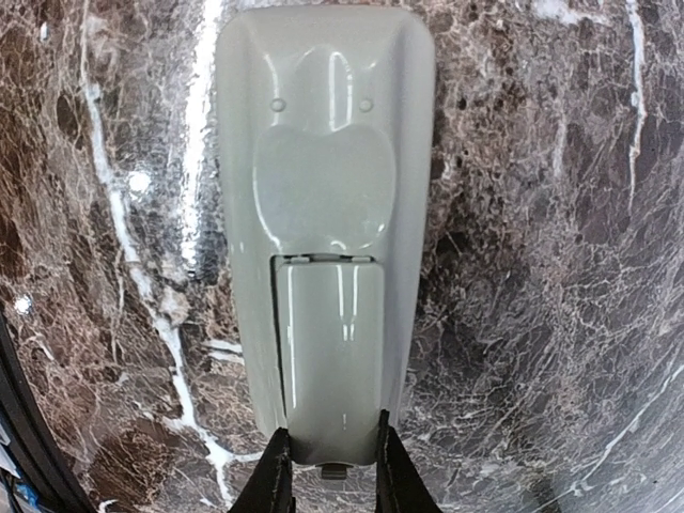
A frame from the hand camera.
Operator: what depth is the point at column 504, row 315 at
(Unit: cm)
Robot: Approximately 11.3 cm.
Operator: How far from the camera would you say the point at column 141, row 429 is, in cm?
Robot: Approximately 14.5 cm.
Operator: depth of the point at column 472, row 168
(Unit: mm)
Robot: Approximately 94 mm.
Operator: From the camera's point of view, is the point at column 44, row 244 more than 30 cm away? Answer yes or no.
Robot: No.
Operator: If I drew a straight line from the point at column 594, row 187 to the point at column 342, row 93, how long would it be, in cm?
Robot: Approximately 8.6 cm.
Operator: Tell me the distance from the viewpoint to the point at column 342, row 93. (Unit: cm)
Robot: Approximately 6.8 cm.
